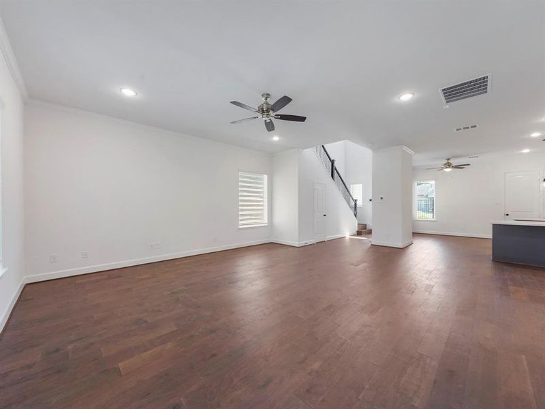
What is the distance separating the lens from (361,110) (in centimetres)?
389

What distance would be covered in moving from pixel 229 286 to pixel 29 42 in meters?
3.66

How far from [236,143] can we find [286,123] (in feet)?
6.67

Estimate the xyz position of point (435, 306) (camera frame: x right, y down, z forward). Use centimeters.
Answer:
(204, 128, 283)

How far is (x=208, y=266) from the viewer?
15.3ft

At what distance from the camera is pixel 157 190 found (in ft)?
16.3

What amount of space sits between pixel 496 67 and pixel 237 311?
4.21 m

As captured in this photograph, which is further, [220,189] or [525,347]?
[220,189]

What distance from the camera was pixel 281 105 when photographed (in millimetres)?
2982

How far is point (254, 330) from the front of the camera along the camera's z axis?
2.29m

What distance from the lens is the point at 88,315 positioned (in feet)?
8.61

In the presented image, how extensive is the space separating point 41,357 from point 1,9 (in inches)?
117

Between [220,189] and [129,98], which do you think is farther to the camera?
[220,189]

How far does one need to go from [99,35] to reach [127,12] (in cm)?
51

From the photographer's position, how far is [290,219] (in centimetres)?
695

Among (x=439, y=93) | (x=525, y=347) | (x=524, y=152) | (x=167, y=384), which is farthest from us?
(x=524, y=152)

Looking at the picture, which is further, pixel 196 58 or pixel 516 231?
pixel 516 231

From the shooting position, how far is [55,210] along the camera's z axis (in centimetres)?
383

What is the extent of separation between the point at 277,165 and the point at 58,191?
5.23 meters

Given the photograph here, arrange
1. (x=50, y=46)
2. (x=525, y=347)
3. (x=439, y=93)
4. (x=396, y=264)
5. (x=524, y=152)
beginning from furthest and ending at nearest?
(x=524, y=152) → (x=396, y=264) → (x=439, y=93) → (x=50, y=46) → (x=525, y=347)

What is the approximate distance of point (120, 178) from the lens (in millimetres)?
4492

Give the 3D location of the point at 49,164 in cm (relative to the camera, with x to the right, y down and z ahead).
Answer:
(-374, -67, 378)

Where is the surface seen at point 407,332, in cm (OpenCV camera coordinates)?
(134, 128, 224)
